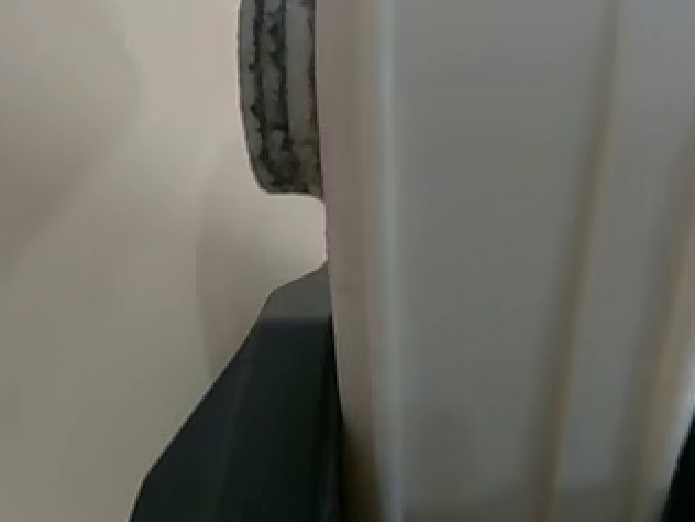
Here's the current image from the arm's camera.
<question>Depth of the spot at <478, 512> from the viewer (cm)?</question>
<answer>6.3 cm.</answer>
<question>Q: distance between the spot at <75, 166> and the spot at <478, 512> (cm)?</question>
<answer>20.6 cm.</answer>
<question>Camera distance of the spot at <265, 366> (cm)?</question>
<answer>6.7 cm.</answer>
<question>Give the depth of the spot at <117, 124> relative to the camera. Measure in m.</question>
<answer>0.266 m.</answer>
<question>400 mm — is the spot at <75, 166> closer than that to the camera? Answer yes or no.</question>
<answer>Yes.</answer>
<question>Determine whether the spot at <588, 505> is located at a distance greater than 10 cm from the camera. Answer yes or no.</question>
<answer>No.</answer>
